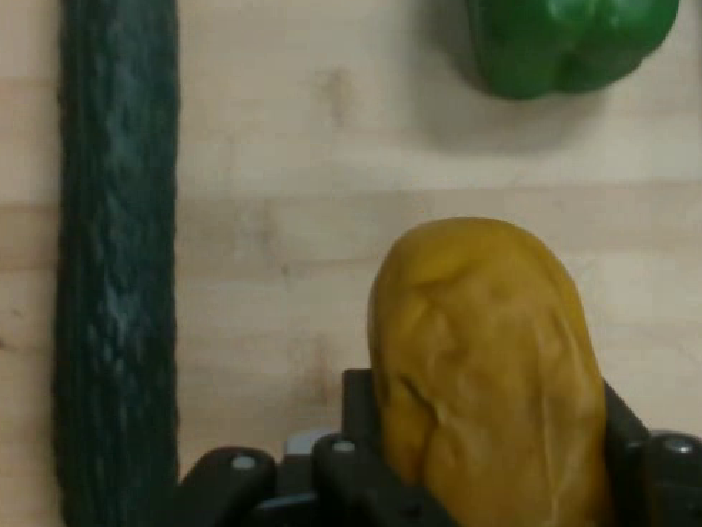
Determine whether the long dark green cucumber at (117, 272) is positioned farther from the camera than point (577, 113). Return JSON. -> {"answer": false}
